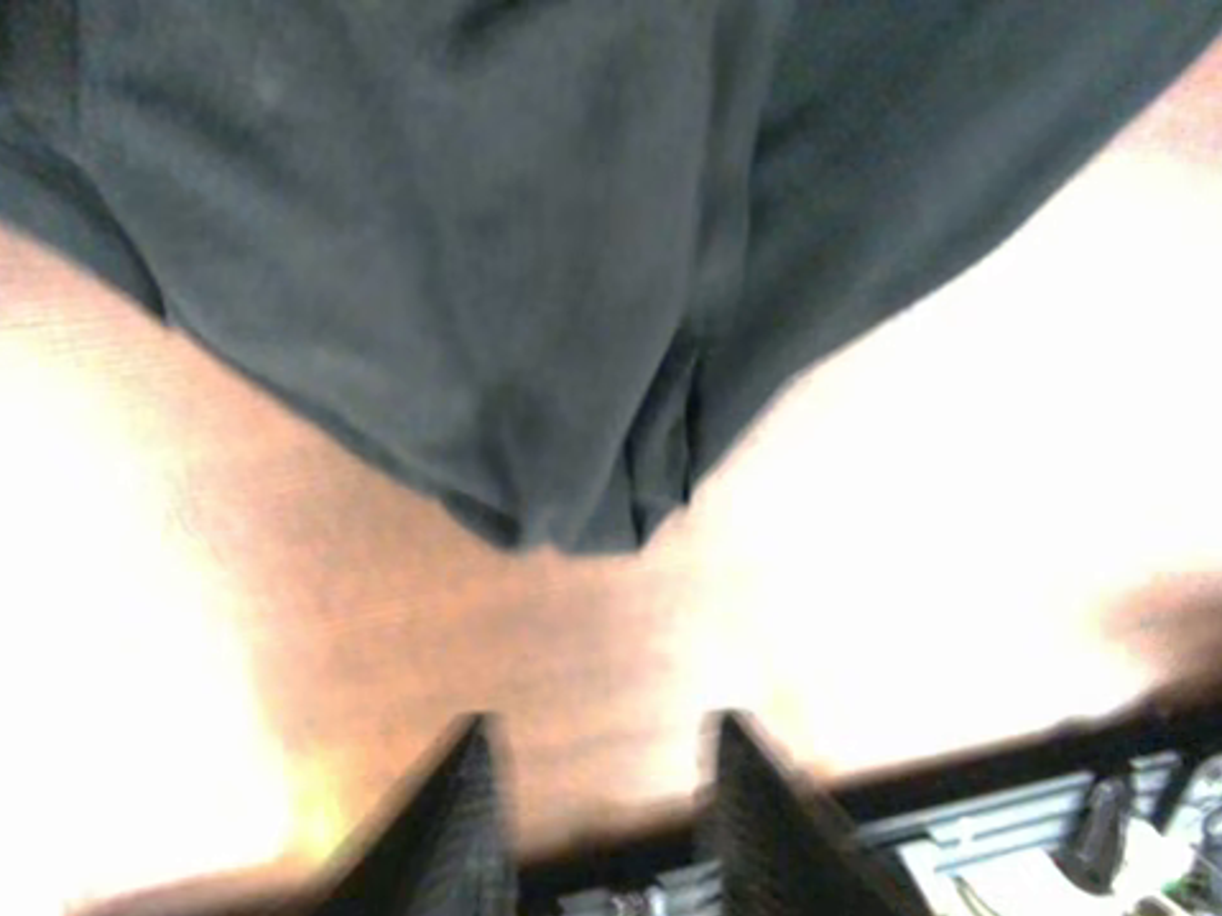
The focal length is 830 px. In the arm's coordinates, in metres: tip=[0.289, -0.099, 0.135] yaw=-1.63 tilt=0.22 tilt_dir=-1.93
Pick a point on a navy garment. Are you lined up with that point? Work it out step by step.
Navy garment: at (521, 220)
Where the gripper would land: (495, 319)
Error right in the image ≈ 0.008 m
Error up in the image ≈ 0.025 m
Image right, in the arm's axes = (cos(yaw), sin(yaw)) = (cos(-1.63), sin(-1.63)) = (-0.059, -0.998)
Image up, in the arm's axes = (-sin(yaw), cos(yaw)) = (0.998, -0.059)
Move = error right × image right + error up × image up = 0.008 × (-0.059, -0.998) + 0.025 × (0.998, -0.059) = (0.024, -0.009) m
New position = tip + move = (0.289, -0.099) + (0.024, -0.009) = (0.313, -0.108) m
Length of the move = √(0.024² + (-0.009)²) = 0.026 m
Lined up (within 0.02 m)? 0.026 ≥ 0.02, so no
